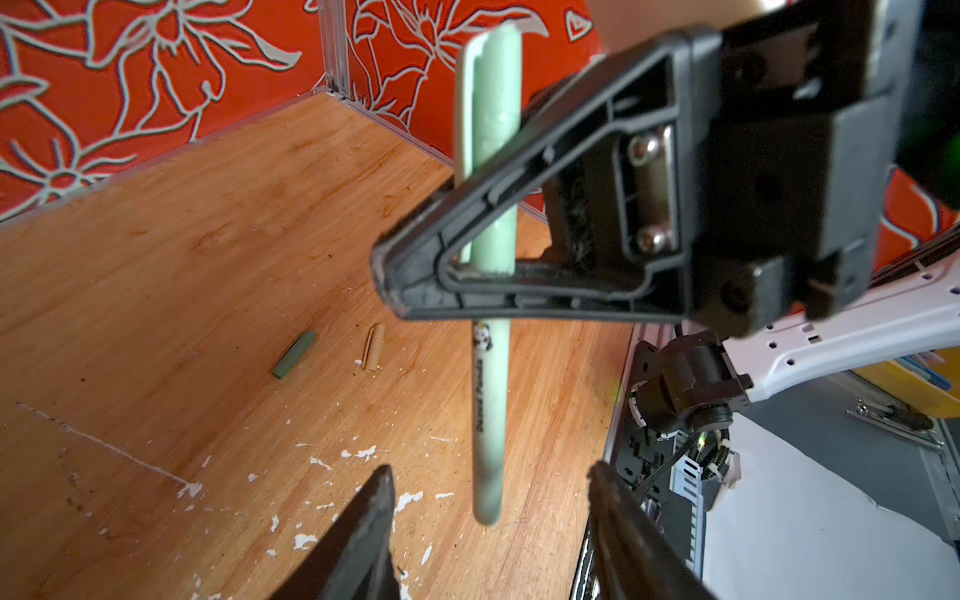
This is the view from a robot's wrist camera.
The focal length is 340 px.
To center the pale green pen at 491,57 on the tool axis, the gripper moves 0.1 in right and 3.8 in up.
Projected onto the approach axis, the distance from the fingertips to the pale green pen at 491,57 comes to 1.2 in.
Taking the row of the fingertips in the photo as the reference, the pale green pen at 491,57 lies above it.
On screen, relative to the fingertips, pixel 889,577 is lower.
